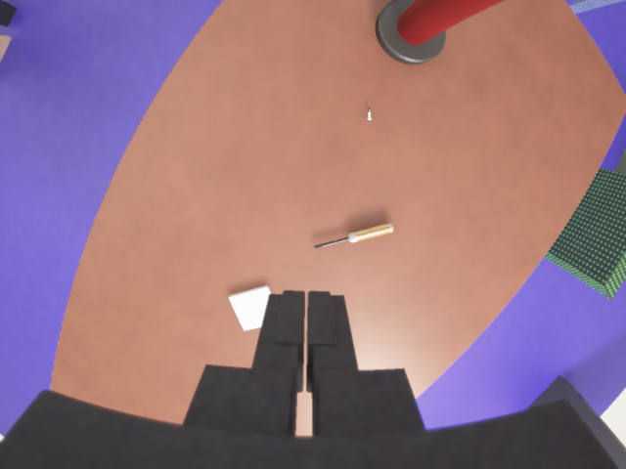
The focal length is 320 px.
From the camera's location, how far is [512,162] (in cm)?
40.0

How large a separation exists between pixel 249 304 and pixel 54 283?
172.8 cm

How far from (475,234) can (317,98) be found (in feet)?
0.965

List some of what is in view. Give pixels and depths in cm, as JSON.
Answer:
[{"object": "screwdriver", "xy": [362, 234], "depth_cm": 40.7}, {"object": "tile", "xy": [250, 306], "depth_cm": 43.7}]

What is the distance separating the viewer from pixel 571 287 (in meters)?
1.630

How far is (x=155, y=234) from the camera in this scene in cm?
40.4

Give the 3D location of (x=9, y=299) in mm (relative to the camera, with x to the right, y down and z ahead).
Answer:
(-2044, 438, 1436)

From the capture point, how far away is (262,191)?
0.396 meters

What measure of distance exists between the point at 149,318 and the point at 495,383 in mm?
2260

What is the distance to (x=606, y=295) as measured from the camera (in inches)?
40.00

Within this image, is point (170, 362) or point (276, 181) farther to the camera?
point (170, 362)

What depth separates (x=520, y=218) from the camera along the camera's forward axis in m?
0.428

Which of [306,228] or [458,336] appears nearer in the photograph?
[306,228]

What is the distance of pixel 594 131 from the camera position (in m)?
0.387

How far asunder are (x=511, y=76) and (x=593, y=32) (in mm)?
1877

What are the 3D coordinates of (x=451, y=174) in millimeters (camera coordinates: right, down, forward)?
(187, -81, 402)

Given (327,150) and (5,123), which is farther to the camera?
(5,123)

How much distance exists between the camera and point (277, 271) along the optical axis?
430 mm
